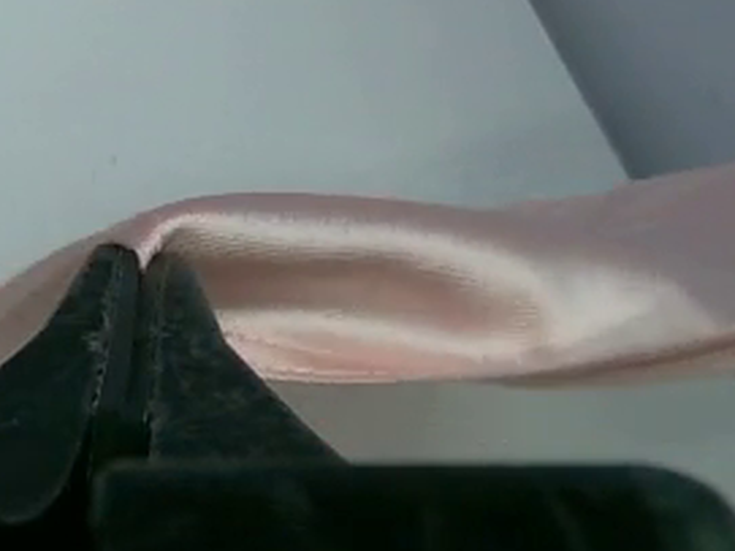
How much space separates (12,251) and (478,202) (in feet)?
1.195

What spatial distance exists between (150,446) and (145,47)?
0.640 m

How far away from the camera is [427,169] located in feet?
2.597

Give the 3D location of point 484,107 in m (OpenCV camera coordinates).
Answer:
(0.090, -0.134, 0.857)

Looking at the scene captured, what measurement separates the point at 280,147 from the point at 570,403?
264mm

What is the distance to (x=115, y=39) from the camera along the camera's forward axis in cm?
67.4

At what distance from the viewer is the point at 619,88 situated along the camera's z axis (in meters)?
0.969

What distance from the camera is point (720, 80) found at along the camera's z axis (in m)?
0.905

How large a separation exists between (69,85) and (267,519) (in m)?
0.643

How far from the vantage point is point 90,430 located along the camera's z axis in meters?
0.083

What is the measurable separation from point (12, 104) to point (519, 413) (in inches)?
15.17

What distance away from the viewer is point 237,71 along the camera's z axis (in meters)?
0.724

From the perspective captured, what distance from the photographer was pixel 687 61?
0.919 m

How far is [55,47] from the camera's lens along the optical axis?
644 mm

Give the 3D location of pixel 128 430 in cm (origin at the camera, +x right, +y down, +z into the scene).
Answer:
(-1.9, 1.2, 8.4)

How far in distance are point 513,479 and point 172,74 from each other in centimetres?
68.2

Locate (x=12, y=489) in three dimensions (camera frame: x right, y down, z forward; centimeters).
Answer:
(-2.3, 1.4, 6.9)

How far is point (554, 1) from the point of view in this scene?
99.9cm
